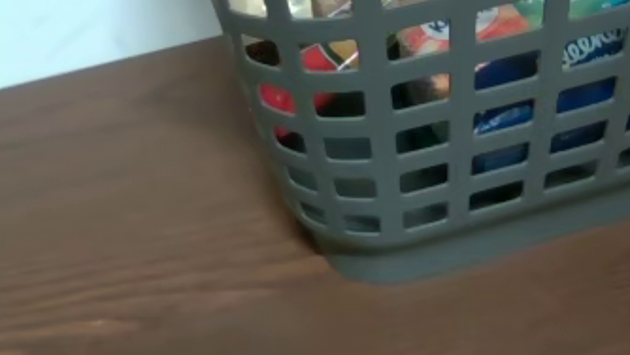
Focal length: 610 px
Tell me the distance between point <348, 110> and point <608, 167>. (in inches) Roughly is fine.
approximately 5 in
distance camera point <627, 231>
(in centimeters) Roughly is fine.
approximately 33 cm
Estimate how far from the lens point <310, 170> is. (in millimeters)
approximately 276 mm
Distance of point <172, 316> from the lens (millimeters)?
approximately 327 mm
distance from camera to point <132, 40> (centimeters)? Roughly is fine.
approximately 59 cm
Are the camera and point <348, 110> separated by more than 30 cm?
no
